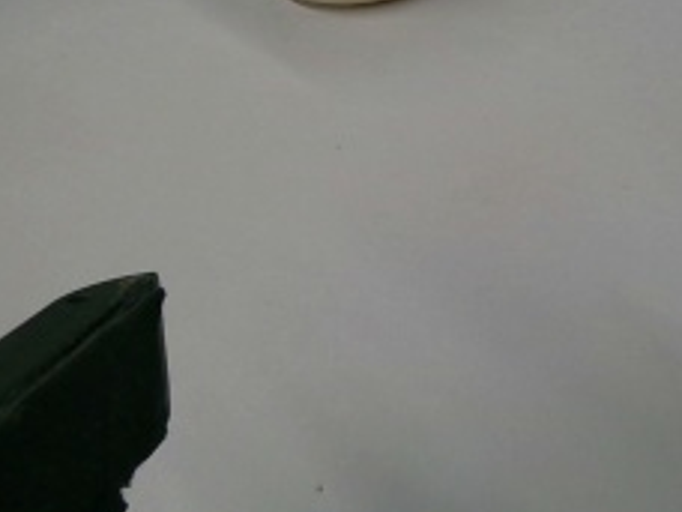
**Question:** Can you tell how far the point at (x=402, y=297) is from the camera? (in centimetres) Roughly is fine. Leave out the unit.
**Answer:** 19

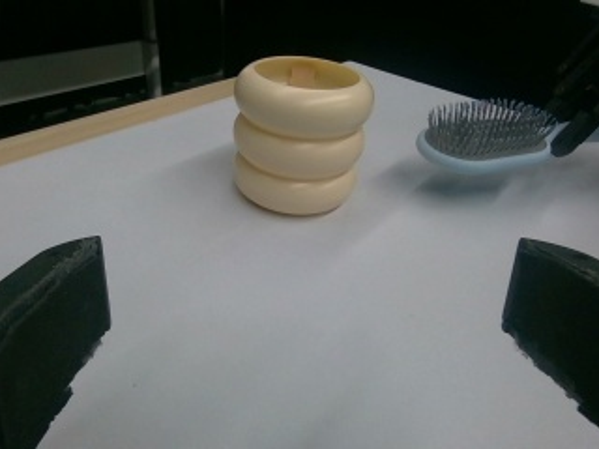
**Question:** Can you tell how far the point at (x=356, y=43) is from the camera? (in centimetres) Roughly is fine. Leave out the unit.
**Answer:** 144

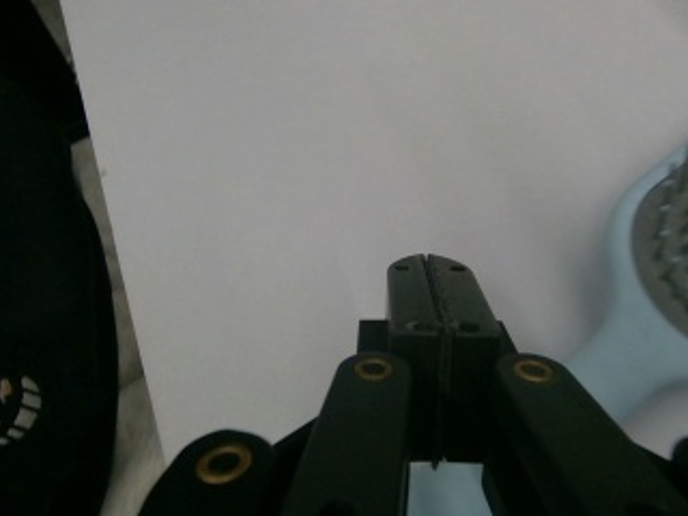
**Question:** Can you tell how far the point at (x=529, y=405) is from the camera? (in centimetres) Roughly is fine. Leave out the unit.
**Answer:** 6

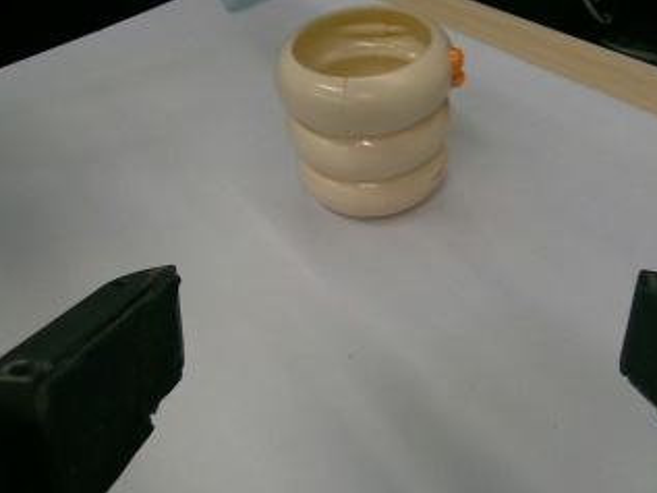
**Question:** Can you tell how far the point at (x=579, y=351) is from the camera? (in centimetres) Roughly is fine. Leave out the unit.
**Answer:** 22

